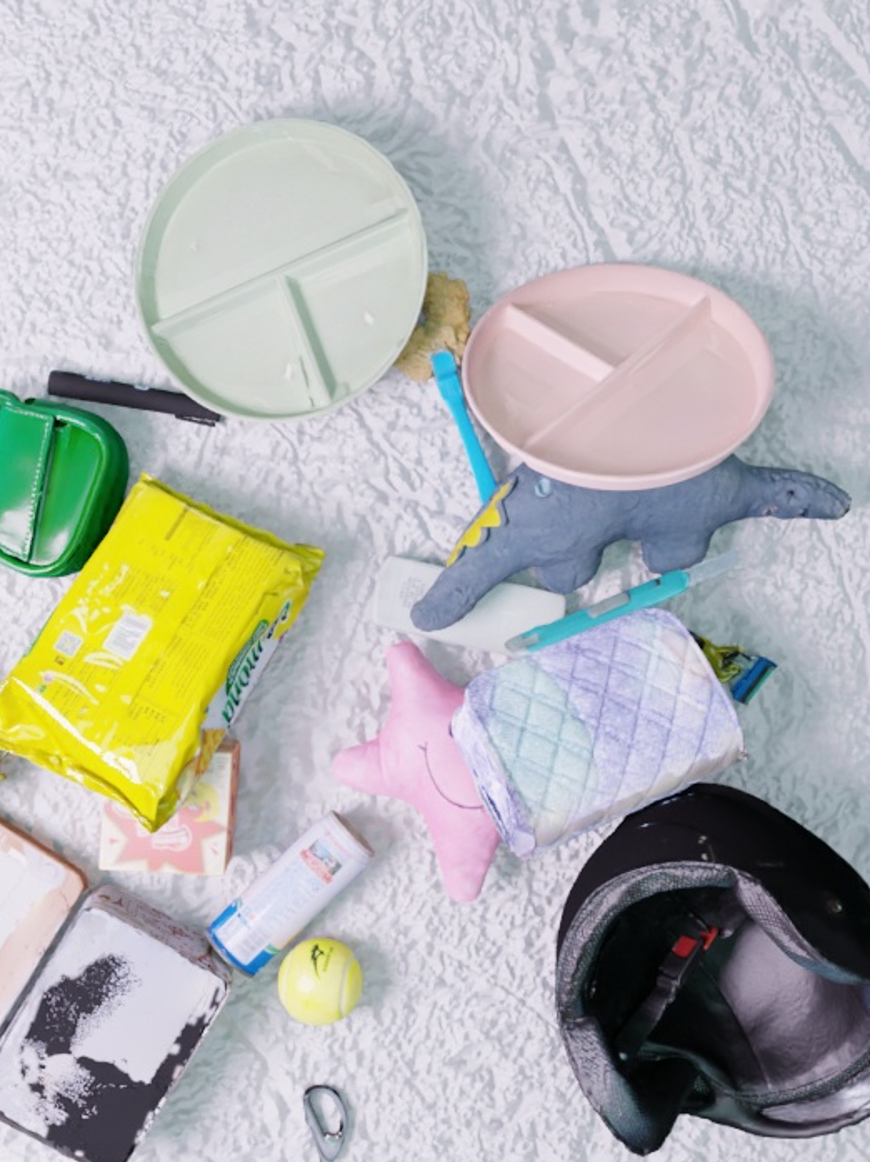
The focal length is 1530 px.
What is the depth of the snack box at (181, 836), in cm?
115.4
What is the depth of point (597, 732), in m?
1.088
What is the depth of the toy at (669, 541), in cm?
116.4
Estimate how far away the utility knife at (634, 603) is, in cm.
116.8
